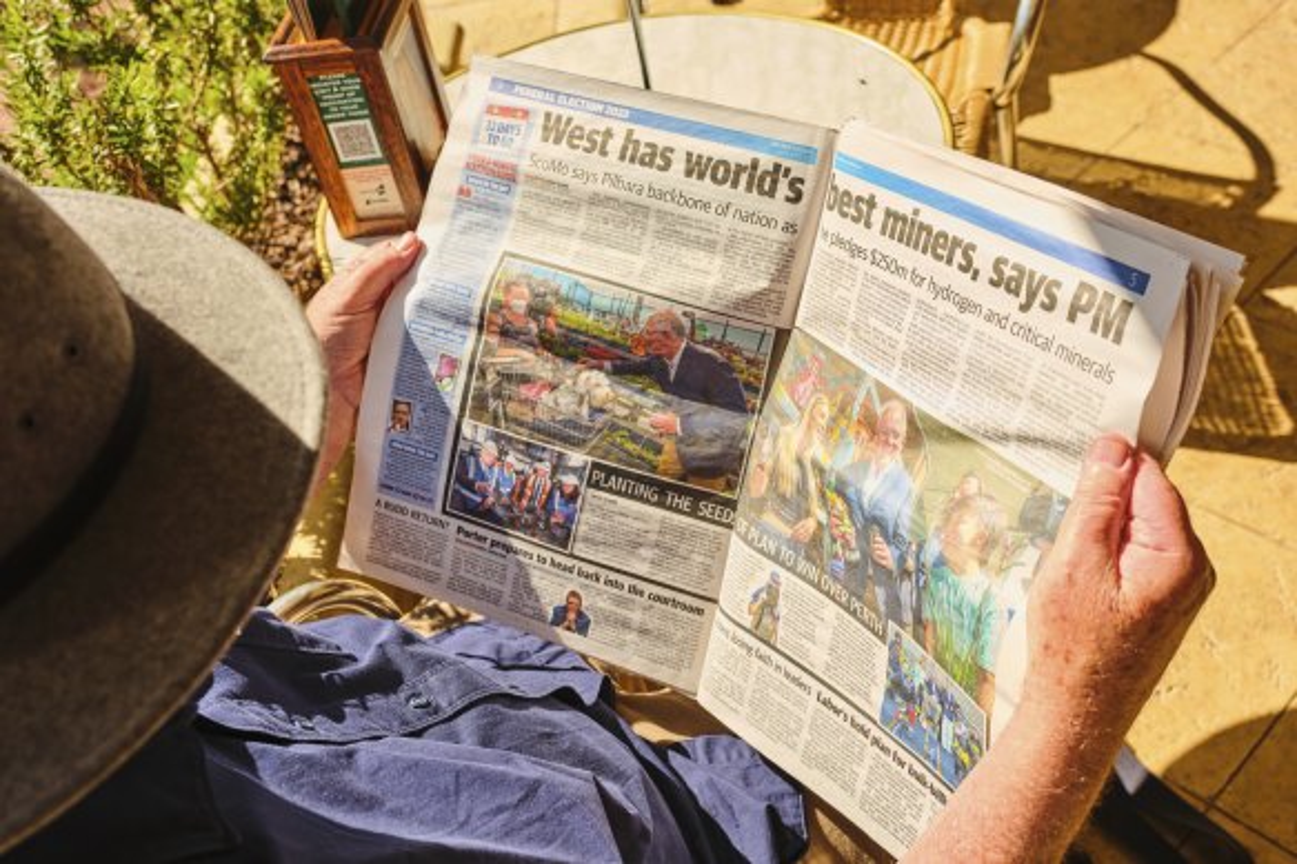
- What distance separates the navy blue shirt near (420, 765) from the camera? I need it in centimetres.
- around 96.4 centimetres
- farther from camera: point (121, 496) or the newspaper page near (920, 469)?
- the newspaper page near (920, 469)
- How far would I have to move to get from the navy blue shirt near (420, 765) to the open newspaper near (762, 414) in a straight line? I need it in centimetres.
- around 32.9 centimetres
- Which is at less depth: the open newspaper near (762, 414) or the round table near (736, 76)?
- the open newspaper
